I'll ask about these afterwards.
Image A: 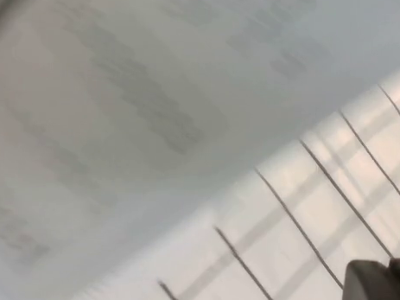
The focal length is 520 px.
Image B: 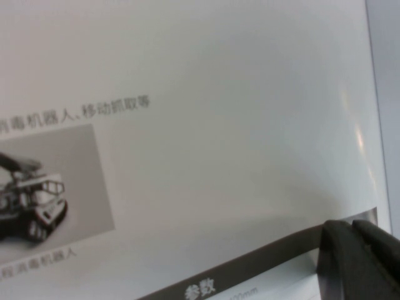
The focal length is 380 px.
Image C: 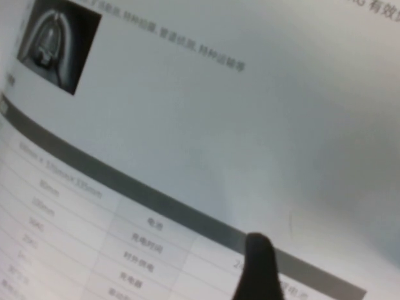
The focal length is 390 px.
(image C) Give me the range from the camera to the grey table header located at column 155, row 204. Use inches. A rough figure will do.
6 inches

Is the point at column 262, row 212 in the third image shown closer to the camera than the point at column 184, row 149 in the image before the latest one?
no

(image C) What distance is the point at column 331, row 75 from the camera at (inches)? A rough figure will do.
5 inches

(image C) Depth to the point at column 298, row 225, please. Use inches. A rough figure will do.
6 inches

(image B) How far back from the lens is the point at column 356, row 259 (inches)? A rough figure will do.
3 inches

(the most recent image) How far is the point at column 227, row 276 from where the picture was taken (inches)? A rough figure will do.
6 inches

